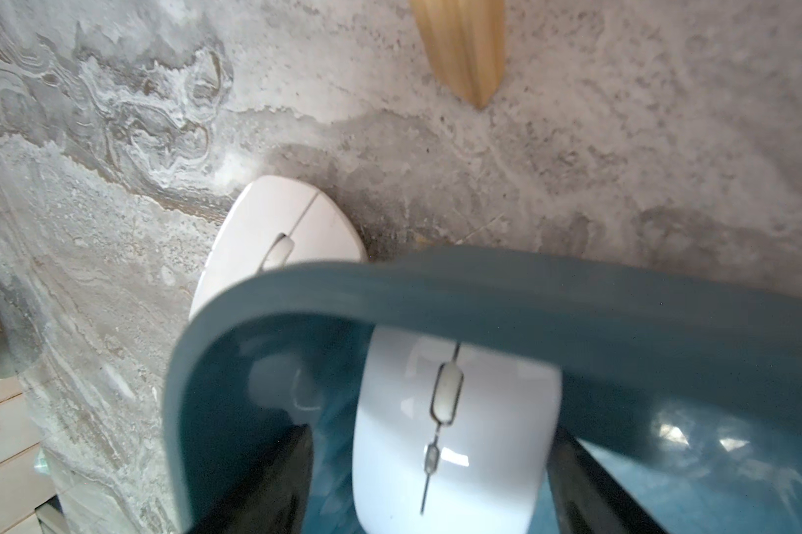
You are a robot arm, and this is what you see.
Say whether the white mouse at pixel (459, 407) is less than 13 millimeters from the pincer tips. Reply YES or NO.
NO
